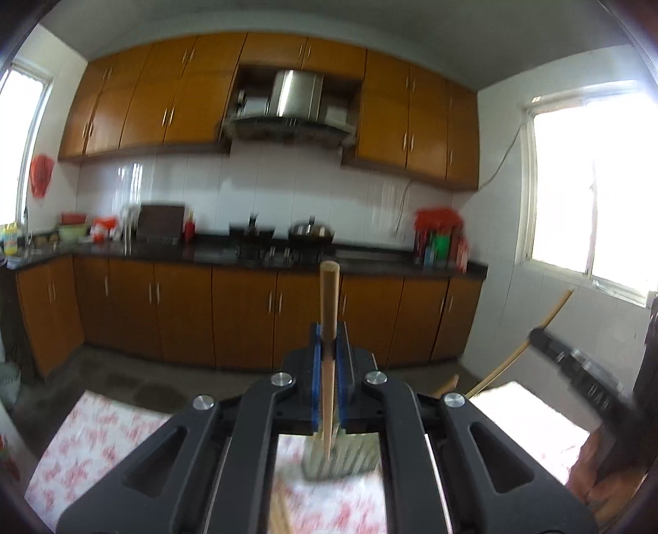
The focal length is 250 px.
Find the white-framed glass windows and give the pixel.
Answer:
[592,181]

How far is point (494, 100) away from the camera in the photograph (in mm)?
1423

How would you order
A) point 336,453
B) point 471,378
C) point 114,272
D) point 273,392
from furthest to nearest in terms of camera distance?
point 471,378, point 114,272, point 336,453, point 273,392

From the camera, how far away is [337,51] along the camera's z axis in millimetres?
1337

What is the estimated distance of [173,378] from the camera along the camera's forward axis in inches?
50.38

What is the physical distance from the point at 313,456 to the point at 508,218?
1.923m

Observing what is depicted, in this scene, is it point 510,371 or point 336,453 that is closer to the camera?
point 336,453

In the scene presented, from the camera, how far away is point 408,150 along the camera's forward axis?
160.7 centimetres

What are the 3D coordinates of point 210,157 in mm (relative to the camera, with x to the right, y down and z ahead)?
(-910, -865, 1679)

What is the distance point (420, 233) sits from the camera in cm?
203.5

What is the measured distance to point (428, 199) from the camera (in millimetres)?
2110

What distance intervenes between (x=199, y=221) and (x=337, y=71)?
1525 mm

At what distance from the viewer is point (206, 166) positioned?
5.538 feet

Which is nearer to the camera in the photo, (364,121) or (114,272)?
(114,272)

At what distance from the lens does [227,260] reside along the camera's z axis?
1355mm

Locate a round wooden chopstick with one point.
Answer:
[329,312]

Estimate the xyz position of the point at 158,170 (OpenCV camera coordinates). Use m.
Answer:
(-1.369, -0.792, 1.603)

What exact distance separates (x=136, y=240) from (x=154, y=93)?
114.8cm

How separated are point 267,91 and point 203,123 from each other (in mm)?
674
